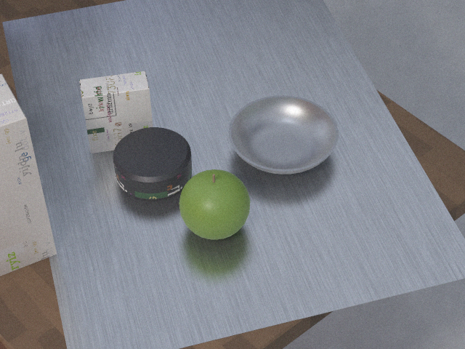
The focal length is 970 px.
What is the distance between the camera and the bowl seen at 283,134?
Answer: 43.8in
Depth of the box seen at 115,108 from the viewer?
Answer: 41.6in
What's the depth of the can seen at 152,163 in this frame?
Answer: 40.9in
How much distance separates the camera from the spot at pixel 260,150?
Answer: 43.1in
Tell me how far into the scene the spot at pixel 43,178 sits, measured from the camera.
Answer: 42.3in
